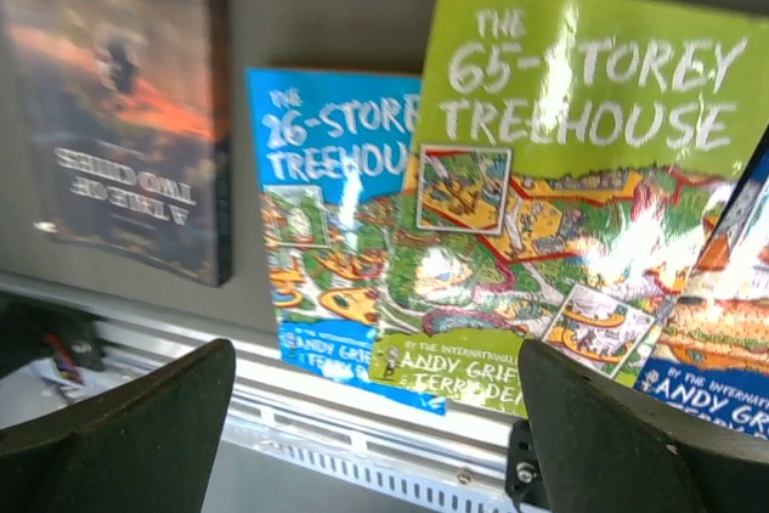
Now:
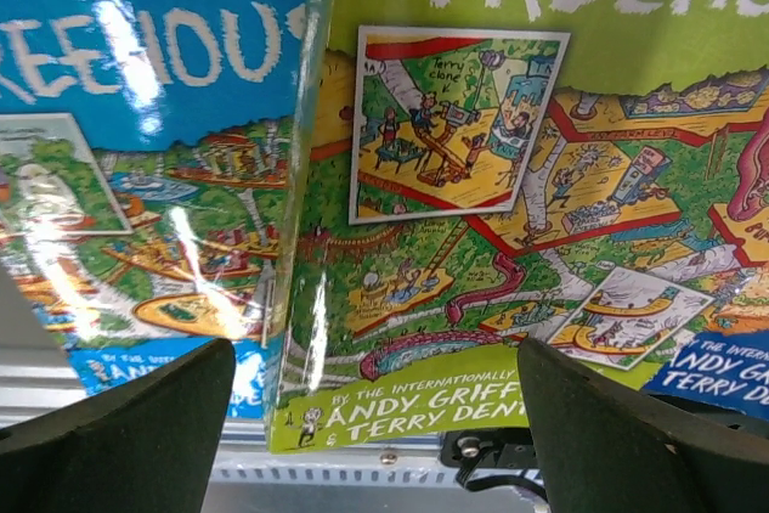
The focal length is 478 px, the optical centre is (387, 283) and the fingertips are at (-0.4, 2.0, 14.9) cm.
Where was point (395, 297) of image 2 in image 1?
[440, 276]
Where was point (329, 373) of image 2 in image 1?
[404, 321]
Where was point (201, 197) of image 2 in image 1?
[364, 229]
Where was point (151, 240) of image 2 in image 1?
[337, 252]
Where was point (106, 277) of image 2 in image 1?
[311, 273]
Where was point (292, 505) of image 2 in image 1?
out of view
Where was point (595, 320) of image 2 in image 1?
[574, 325]
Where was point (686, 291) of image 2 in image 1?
[632, 309]
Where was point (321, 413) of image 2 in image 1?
[398, 353]
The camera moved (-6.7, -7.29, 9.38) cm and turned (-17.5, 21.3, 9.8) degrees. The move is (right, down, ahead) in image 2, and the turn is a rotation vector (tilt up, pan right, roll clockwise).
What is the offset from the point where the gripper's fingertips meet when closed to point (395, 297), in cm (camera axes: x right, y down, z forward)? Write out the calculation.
Match in image 1: (440, 276)
Lens distortion: small
With the camera's turn undone = (440, 276) rotated by (17.5, -21.3, -9.8) degrees = (241, 127)
Parallax in y = 127 - 297 = -170 px
Pixels from centre = 127 - 283 = -156 px
Depth = (focal length * move down - pixels from centre * move ahead) / parallax = (478 * (-7.29) - (-156) * 9.38) / (-170) = (-3484.62 - (-1463.28)) / (-170) = -2021.34 / (-170) = 11.9 cm
Right of the camera = (x - centre x) * depth / focal length = (395 - 387) * 11.9 / 478 = 0.2 cm
Down from the camera = (y - centre y) * depth / focal length = (297 - 283) * 11.9 / 478 = 0.3 cm
Offset = (right, down, depth) - fingertips = (0.2, 0.3, 11.9) - (-0.4, 2.0, 14.9) = (0.6, -1.7, -3.0) cm
Would closing now pinch that exact spot? no
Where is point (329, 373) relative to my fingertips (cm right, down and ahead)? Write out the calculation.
Match in image 1: (404, 321)
Lens distortion: small
With the camera's turn undone = (404, 321) rotated by (17.5, -21.3, -9.8) degrees = (211, 183)
Parallax in y = 183 - 373 = -190 px
Pixels from centre = 183 - 283 = -100 px
Depth = (focal length * move down - pixels from centre * move ahead) / parallax = (478 * (-7.29) - (-100) * 9.38) / (-190) = (-3484.62 - (-938)) / (-190) = -2546.62 / (-190) = 13.4 cm
Right of the camera = (x - centre x) * depth / focal length = (329 - 387) * 13.4 / 478 = -1.6 cm
Down from the camera = (y - centre y) * depth / focal length = (373 - 283) * 13.4 / 478 = 2.5 cm
Offset = (right, down, depth) - fingertips = (-1.6, 2.5, 13.4) - (-0.4, 2.0, 14.9) = (-1.2, 0.5, -1.5) cm
Would closing now pinch that exact spot? yes
